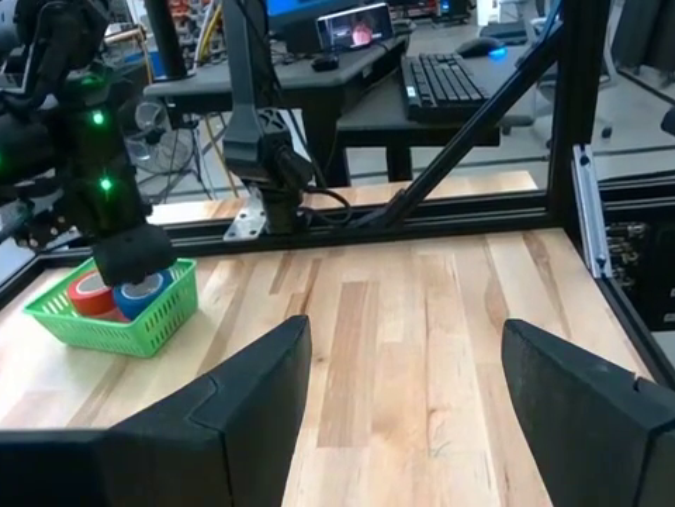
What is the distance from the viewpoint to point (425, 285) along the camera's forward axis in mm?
513

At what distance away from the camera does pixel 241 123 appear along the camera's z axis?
51.9cm

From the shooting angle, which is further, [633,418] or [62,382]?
[62,382]

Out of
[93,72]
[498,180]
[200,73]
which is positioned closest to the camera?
[93,72]

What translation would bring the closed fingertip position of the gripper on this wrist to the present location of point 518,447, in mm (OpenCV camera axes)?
(119, 125, 223)

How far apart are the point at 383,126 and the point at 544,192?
31.5 cm

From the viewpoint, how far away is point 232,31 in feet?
1.609

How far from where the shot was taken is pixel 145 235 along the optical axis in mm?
441

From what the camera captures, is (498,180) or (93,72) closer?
(93,72)

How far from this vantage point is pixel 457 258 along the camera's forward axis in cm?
54.3

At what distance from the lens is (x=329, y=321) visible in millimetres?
484

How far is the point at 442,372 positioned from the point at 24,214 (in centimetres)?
36.4

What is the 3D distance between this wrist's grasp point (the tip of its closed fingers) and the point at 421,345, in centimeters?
34.1

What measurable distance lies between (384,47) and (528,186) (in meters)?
0.506

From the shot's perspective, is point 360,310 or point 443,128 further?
point 443,128

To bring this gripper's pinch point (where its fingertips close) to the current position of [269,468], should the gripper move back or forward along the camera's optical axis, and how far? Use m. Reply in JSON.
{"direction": "back", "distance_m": 0.031}

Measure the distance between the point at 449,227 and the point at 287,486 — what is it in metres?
0.368

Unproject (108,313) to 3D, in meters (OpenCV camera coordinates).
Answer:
(-0.242, 0.064, 0.496)

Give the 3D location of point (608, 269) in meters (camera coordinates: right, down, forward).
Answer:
(0.287, 0.017, 0.463)

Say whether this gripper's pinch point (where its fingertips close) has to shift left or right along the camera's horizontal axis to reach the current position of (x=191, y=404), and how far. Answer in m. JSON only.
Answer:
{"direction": "left", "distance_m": 0.038}

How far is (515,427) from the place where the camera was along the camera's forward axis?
1.134ft

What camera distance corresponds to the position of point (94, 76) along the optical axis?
36.4 centimetres

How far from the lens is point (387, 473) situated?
0.331m

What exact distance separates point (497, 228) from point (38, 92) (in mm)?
488

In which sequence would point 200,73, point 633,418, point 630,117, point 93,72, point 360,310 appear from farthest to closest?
1. point 630,117
2. point 200,73
3. point 360,310
4. point 93,72
5. point 633,418

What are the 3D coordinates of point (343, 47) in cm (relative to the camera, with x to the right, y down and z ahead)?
(1.5, -43.8, 97.0)

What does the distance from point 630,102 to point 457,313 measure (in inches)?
121.84
